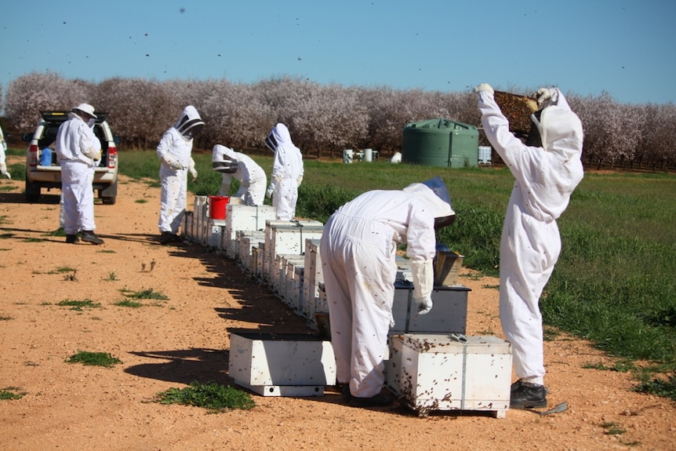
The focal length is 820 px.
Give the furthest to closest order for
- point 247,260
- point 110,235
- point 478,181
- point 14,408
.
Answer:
point 478,181 > point 110,235 > point 247,260 > point 14,408

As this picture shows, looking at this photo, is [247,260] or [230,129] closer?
[247,260]

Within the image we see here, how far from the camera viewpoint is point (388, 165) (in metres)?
51.0

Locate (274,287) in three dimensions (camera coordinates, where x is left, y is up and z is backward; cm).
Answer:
(91, -89, -1174)

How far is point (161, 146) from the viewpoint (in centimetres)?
1584

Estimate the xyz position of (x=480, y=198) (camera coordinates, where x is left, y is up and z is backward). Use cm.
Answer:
(-428, 80, -2455)

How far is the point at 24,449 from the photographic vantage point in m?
5.44

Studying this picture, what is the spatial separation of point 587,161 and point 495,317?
228 ft

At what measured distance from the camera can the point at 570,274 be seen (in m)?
12.9

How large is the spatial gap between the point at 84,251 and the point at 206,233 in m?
2.33

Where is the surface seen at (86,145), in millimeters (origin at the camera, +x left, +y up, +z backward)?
(4642, 1477, -15070)

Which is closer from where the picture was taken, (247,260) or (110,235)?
(247,260)

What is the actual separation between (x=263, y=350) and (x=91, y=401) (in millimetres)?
1417

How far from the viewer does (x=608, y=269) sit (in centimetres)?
1298

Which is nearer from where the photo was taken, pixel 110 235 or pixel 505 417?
pixel 505 417

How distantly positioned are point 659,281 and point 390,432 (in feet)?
24.4

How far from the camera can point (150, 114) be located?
7275 centimetres

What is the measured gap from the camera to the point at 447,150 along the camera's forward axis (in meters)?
55.3

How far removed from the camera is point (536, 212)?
6637 millimetres

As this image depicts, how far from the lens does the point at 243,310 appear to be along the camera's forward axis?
1072cm

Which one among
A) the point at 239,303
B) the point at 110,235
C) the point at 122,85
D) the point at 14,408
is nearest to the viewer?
the point at 14,408

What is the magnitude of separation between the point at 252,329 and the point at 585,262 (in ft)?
22.0

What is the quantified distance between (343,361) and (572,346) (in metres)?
3.70
